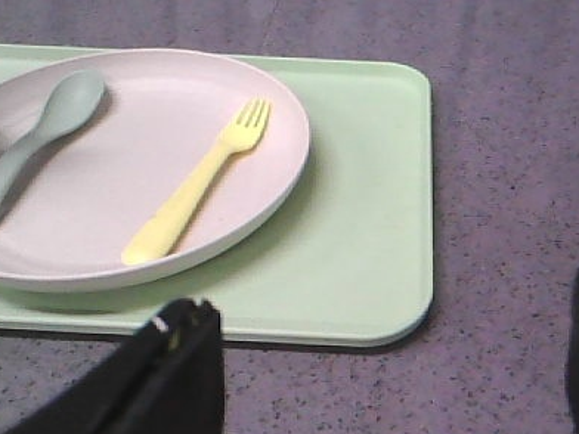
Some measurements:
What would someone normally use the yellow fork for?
picking up food to eat
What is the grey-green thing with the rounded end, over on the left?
a spoon
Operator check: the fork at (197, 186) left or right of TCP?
left
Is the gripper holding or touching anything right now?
No, the gripper doesn't appear to be holding or touching anything.
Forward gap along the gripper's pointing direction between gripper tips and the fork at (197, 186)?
28.7 cm
